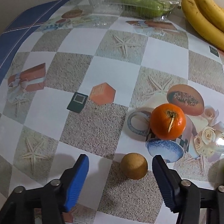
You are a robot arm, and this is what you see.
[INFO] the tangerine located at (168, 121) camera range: 4 in
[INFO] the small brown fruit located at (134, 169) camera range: 4 in
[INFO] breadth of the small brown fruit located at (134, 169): 1 in
